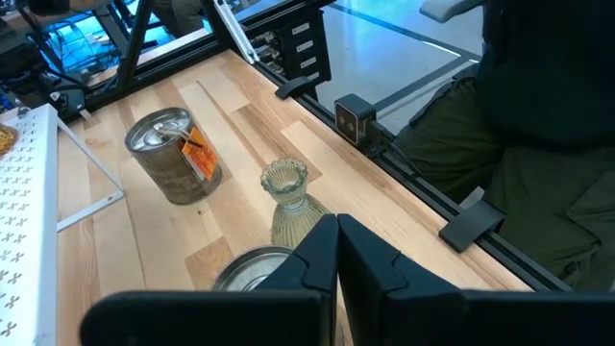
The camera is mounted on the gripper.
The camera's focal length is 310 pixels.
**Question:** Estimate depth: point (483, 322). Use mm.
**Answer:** Around 36 mm

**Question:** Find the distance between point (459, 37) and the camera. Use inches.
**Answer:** Around 86.4 in

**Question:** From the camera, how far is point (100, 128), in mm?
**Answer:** Around 574 mm

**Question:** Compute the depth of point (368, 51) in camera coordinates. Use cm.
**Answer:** Around 231.9 cm

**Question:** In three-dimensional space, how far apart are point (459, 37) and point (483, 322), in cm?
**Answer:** Around 260.1 cm

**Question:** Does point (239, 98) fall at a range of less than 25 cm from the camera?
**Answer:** No

